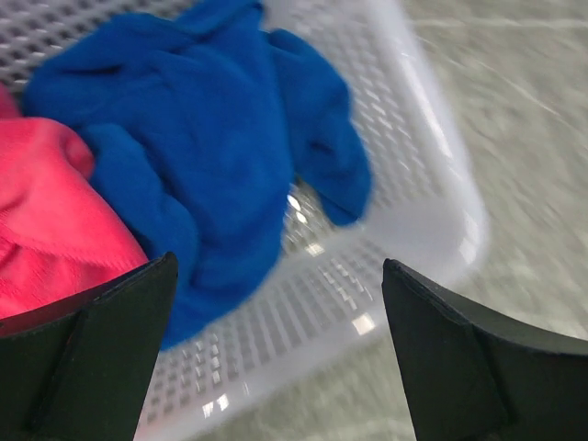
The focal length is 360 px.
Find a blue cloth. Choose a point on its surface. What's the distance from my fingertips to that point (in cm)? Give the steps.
Where the fingertips would meet: pixel (278, 265), depth ≈ 14.9 cm
Blue cloth: pixel (185, 107), depth ≈ 22.3 cm
Ahead = object depth − fingertip depth = 22.3 − 14.9 = 7.4 cm
Right of the fingertips ≈ -6.1 cm
Down from the fingertips ≈ -8.9 cm
Total distance = √(ahead² + right² + down²) = √(7.4² + (-6.1)² + (-8.9)²) = 13.1 cm
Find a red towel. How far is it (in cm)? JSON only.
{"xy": [66, 243], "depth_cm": 18.5}
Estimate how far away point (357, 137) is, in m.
0.259
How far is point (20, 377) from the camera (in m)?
0.066
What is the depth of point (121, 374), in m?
0.104
